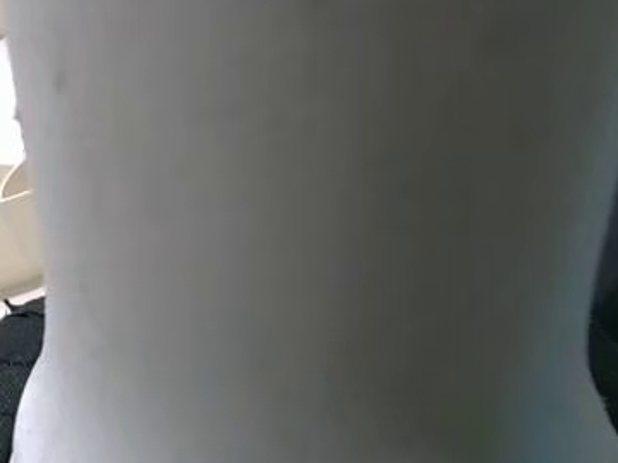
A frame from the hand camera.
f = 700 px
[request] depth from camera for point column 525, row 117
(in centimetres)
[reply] That's 5.0 cm.
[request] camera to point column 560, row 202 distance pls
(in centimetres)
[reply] 5.6 cm, roughly.
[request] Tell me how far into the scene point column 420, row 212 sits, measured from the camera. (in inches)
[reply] Somewhere near 2.0 in.
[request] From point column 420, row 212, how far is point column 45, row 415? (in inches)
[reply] Best guess: 1.6 in.
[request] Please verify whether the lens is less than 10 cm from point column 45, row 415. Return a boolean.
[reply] true
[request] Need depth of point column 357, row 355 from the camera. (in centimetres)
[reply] About 5.5 cm from the camera.
